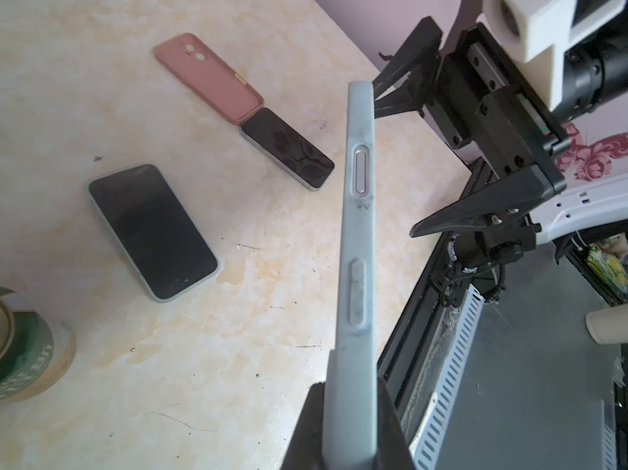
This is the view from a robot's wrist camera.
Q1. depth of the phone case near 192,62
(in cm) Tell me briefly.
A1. Looks like 44.3 cm.

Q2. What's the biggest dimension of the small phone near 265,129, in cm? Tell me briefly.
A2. 14.5 cm.

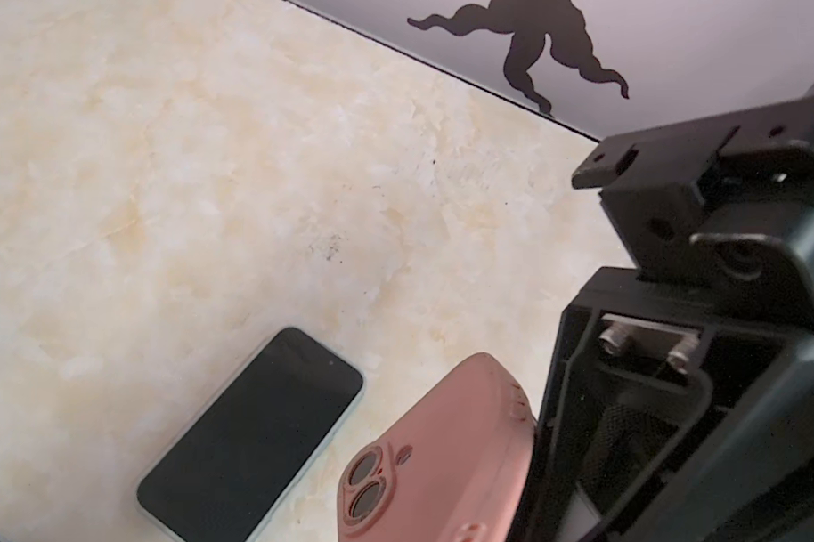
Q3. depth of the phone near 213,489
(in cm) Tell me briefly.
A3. Looks like 35.5 cm.

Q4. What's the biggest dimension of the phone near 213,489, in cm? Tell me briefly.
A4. 14.7 cm.

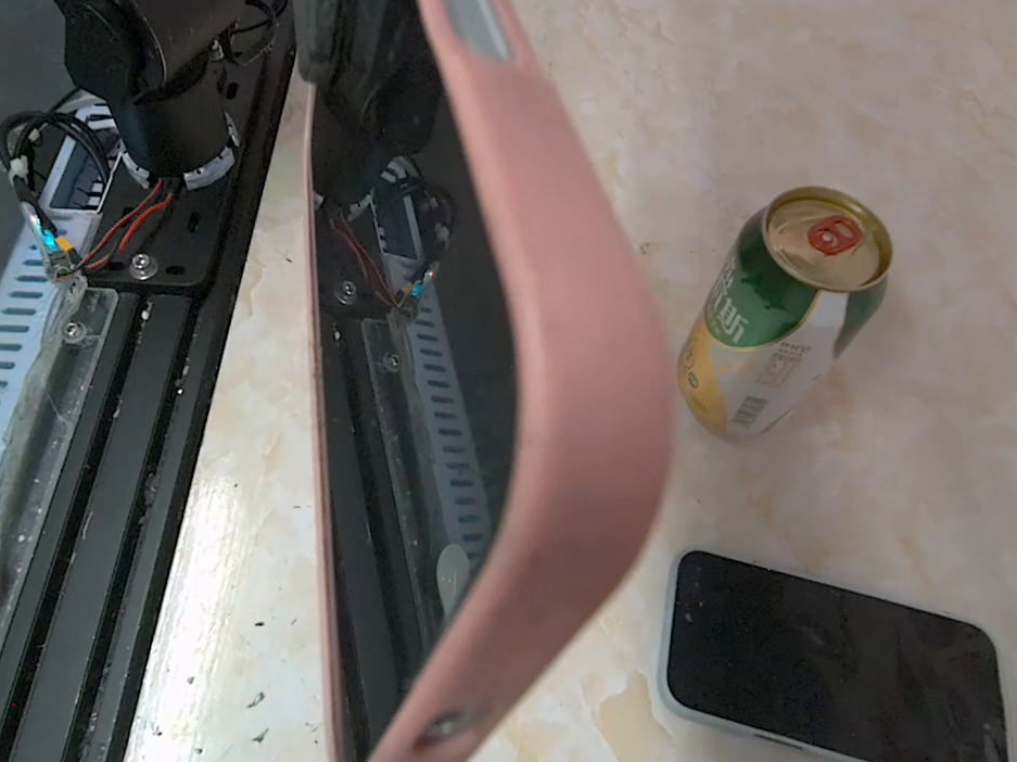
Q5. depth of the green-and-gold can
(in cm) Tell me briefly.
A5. Looks like 30.1 cm.

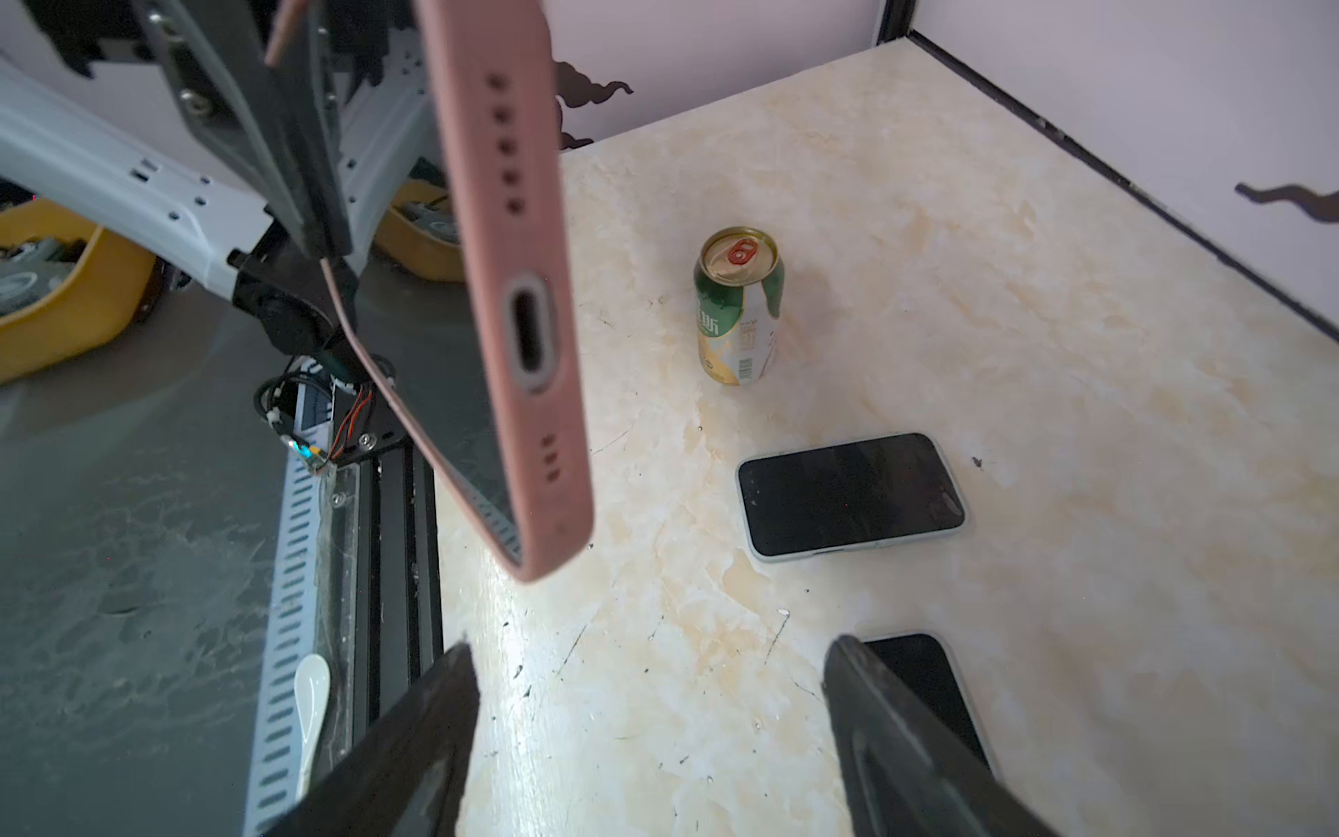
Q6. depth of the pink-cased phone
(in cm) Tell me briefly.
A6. Looks like 4.2 cm.

